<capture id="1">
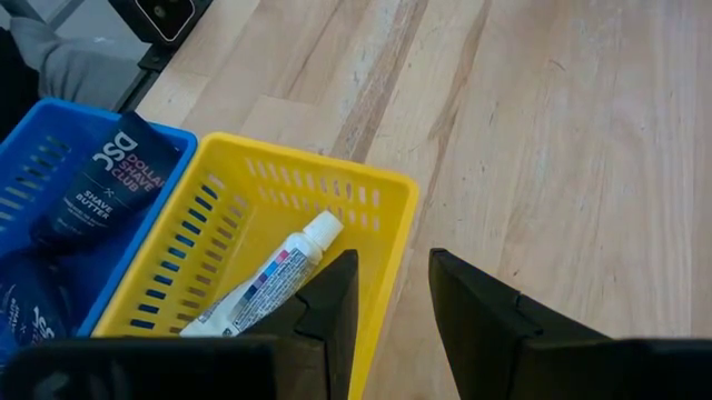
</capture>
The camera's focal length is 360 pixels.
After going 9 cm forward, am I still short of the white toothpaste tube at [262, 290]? no
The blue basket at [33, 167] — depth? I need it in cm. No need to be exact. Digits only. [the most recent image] 21
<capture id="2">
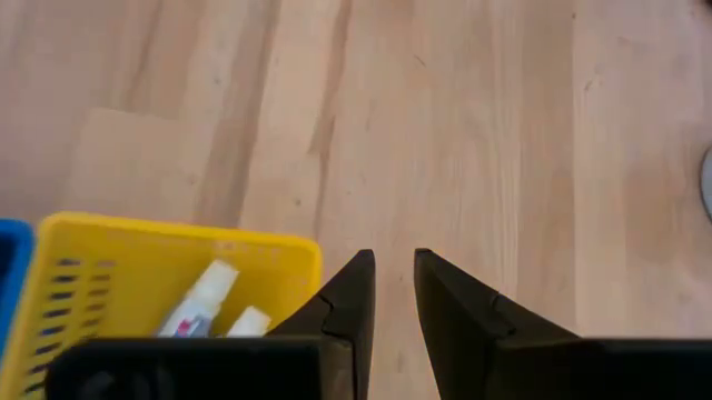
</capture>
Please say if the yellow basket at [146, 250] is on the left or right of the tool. left
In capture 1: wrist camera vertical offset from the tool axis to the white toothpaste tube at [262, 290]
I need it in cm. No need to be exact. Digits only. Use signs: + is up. -5
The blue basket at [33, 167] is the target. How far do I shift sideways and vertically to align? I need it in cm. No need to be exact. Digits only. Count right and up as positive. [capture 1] -20, +0
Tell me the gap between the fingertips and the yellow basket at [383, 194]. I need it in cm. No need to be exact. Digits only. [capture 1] 7
